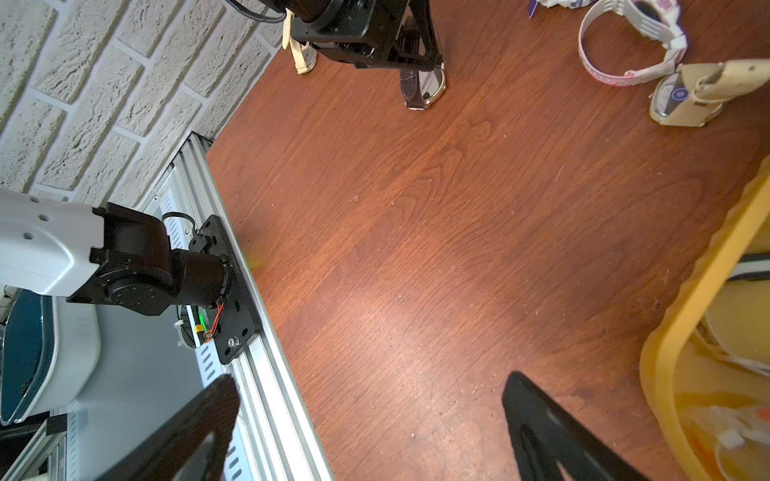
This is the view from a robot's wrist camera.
Input: Find the distance between the cream strap near (661, 32) and the camera.
Output: 7.1 inches
Input: Relative to the hand, does the cream strap near (661, 32) fall on the left or right?
Output: right
Input: Would the jaws have to travel up or down in the wrist-cam image to be aimed directly at the cream strap near (661, 32)?
Output: up
